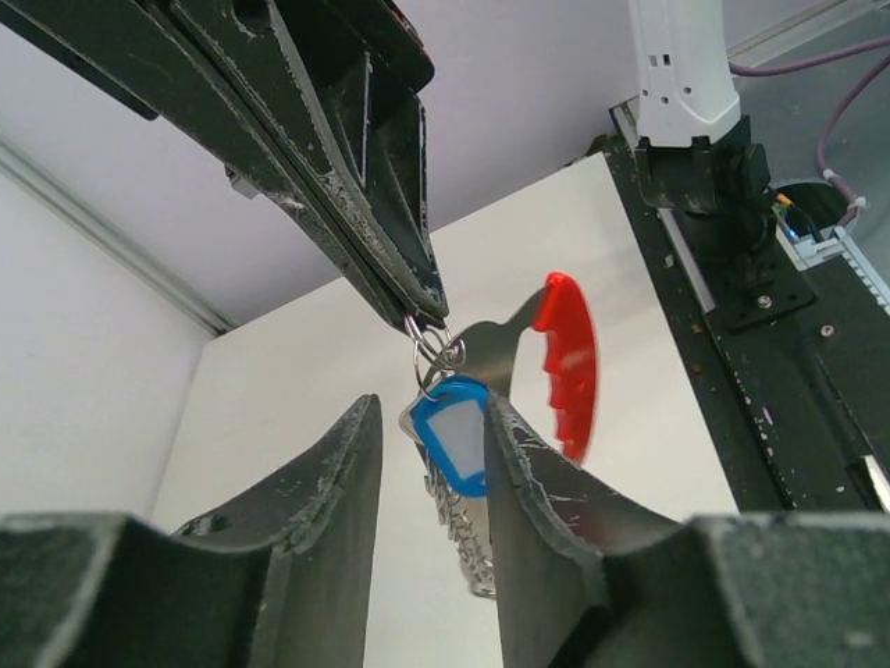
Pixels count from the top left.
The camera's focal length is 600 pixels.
Q1. Do you know how far the fingertips are from the blue-tagged key seen at [455, 439]? Give it in cm. A rough figure will do. Answer in JSON.
A1. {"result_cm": 1}

